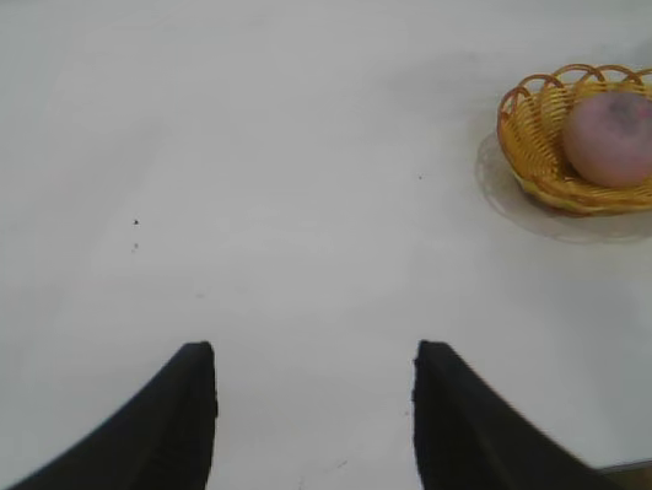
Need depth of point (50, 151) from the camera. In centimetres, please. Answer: From where the picture was taken, point (50, 151) is about 45 centimetres away.
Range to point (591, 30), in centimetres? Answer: The depth of point (591, 30) is 54 centimetres.
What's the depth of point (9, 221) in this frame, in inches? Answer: The distance between the lens and point (9, 221) is 16 inches.
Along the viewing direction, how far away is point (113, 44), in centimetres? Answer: Point (113, 44) sits 52 centimetres from the camera.
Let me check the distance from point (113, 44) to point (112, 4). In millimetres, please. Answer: Measured in 3D, the distance from point (113, 44) to point (112, 4) is 56 millimetres.
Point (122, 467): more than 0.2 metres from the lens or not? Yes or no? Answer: No
